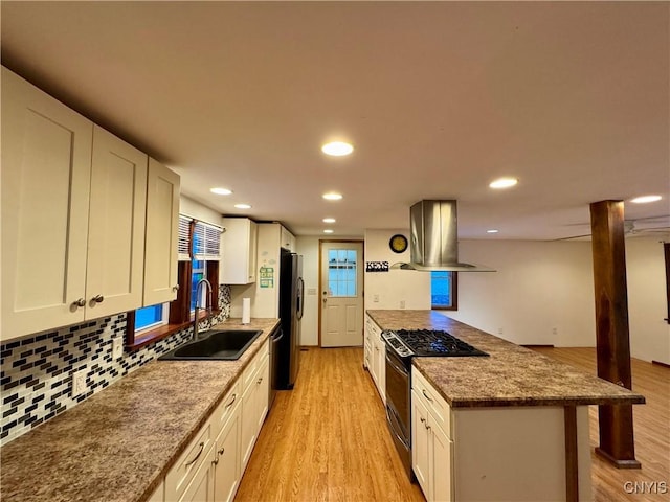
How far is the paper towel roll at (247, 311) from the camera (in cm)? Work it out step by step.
Endpoints: (246, 297), (246, 324)
Physical size: about 30.9 cm
Size in the image = 324 - 297 = 27 px
Focal length: about 280 px
Distance from the camera = focal length * physical size / size in the image = 280 * 30.9 / 27 = 320.4 cm
